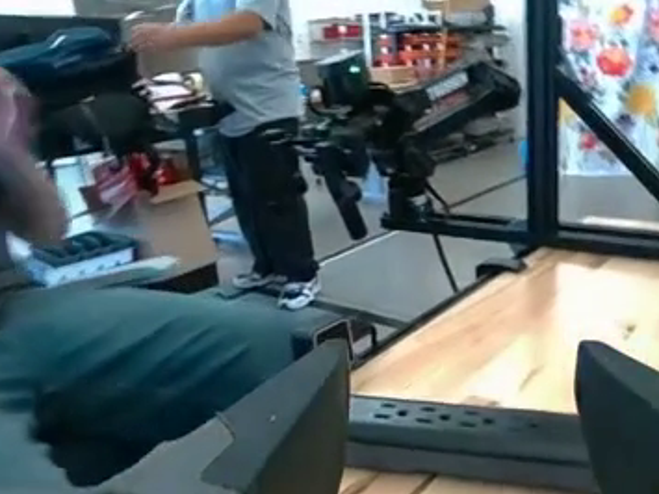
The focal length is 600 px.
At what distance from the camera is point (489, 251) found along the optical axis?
2.827 feet

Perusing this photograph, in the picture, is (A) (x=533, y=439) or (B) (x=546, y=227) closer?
(A) (x=533, y=439)

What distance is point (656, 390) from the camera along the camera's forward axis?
0.077 m

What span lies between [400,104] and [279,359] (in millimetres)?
506

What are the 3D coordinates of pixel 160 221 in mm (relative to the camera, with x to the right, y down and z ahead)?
(-596, -89, 2270)

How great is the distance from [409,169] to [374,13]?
3914 millimetres

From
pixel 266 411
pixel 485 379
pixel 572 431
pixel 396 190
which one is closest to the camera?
pixel 266 411

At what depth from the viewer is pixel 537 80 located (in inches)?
29.10

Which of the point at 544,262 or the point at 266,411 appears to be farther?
the point at 544,262

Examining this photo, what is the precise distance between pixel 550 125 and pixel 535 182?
3.08 inches

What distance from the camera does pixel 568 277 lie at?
67.9 cm

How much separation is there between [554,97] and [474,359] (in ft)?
1.300

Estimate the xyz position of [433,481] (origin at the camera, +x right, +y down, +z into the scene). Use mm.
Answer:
(66, 147, 368)

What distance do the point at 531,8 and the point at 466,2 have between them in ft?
14.396

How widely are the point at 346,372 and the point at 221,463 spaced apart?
0.115 feet

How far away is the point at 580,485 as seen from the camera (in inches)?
12.73

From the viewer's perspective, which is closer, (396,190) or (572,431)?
(572,431)

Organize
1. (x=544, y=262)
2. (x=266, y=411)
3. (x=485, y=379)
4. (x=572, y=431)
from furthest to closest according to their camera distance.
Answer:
(x=544, y=262)
(x=485, y=379)
(x=572, y=431)
(x=266, y=411)

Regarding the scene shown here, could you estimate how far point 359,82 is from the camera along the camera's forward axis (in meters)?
0.922

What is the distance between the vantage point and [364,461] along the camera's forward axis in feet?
1.261

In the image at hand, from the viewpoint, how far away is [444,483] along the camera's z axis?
0.364m

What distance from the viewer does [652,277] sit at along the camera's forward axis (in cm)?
64.5

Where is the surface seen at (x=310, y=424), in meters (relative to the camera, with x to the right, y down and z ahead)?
(-0.002, 0.023, 0.077)
